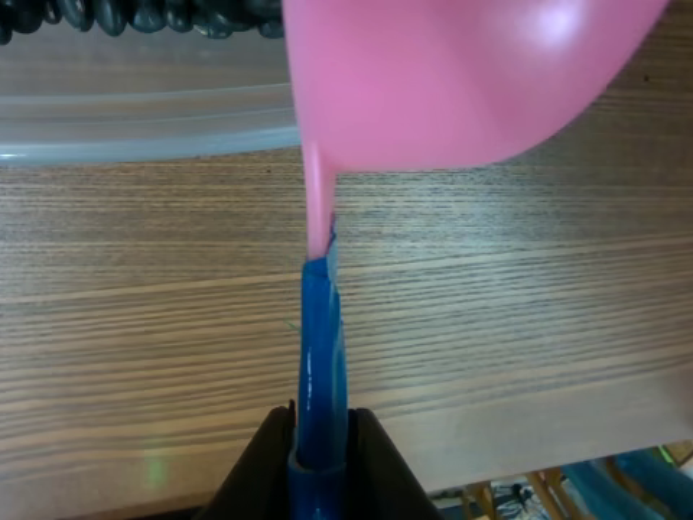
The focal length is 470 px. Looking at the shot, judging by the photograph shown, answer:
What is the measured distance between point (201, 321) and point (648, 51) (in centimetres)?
22.2

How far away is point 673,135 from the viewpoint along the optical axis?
217 mm

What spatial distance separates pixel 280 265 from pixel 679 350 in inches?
12.49

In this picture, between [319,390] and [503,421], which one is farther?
[503,421]

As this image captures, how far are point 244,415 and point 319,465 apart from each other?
0.750 ft

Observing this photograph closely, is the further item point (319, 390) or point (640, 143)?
point (640, 143)

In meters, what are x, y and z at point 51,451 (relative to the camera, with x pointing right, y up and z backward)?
(-0.172, -0.112, -0.263)

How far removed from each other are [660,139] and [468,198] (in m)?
0.091

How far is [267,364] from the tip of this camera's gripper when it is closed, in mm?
168

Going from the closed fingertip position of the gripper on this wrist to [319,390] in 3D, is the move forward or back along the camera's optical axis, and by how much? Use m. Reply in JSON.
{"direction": "back", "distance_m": 0.020}

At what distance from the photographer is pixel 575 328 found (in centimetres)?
30.4

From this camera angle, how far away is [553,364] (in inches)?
12.92

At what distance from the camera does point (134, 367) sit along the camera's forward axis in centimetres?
23.3

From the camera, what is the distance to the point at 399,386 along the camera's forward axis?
30.0cm

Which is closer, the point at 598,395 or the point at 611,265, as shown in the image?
the point at 611,265

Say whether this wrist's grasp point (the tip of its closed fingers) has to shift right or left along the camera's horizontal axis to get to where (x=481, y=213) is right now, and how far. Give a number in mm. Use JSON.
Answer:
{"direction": "right", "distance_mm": 67}

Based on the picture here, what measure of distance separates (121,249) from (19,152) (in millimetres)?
110

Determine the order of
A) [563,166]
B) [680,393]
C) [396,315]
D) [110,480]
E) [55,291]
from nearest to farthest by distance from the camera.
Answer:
[55,291] < [563,166] < [396,315] < [110,480] < [680,393]

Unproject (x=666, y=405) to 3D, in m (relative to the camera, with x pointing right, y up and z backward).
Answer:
(0.280, -0.127, -0.420)

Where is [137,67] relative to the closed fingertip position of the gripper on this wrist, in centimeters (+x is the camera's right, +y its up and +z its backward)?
(-6.2, 9.6, -5.1)

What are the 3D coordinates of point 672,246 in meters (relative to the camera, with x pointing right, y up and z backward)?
(0.183, 0.008, -0.271)

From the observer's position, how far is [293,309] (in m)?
0.233

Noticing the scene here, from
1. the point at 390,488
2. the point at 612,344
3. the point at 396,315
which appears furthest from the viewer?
the point at 612,344

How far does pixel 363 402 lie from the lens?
11.95 inches

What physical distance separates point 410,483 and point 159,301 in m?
0.173

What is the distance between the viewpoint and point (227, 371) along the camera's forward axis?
0.830 ft

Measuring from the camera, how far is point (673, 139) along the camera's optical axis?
0.718 ft
